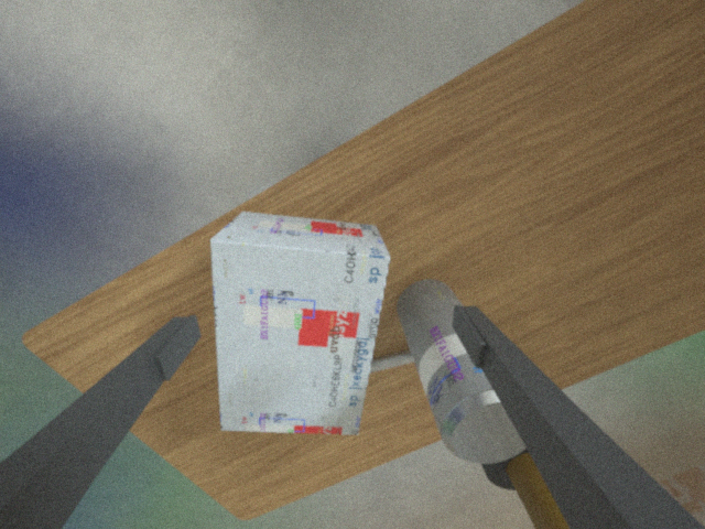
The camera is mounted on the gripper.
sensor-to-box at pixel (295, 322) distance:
20.0 cm
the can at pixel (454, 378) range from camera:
16.8 cm
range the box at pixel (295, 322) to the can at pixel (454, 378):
10.0 cm
